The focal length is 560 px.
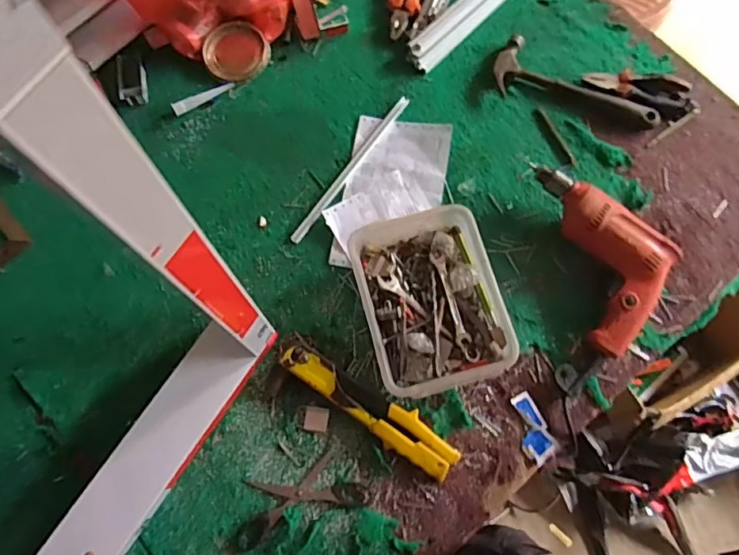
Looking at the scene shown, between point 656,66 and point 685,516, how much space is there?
998 mm

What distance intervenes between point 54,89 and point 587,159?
73.8cm

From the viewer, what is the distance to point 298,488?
675mm

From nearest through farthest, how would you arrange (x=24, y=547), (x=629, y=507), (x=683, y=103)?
(x=24, y=547), (x=683, y=103), (x=629, y=507)

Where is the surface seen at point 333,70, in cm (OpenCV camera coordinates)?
(-5.6, -31.9, 85.9)

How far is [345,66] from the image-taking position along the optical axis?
0.86 meters

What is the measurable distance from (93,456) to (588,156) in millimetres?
775

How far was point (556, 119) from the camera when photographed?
82.2 cm

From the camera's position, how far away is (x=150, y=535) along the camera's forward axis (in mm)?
659

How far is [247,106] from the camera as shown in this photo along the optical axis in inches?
32.90

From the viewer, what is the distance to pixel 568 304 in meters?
0.75

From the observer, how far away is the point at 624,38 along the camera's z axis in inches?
34.13

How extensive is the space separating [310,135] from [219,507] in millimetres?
518

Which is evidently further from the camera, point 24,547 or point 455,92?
point 455,92

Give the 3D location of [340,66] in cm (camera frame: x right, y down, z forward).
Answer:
(-4.4, -32.6, 86.0)

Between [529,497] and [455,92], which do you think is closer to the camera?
[455,92]

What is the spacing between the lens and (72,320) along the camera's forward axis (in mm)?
739

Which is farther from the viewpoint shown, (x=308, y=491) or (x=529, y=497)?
(x=529, y=497)

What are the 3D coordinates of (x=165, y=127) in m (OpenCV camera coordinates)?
(-0.298, -0.220, 0.817)

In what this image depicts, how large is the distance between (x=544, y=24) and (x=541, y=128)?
0.19m

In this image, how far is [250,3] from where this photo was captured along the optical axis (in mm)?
841

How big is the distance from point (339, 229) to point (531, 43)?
0.43 metres

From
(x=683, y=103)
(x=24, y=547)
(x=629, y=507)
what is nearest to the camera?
(x=24, y=547)
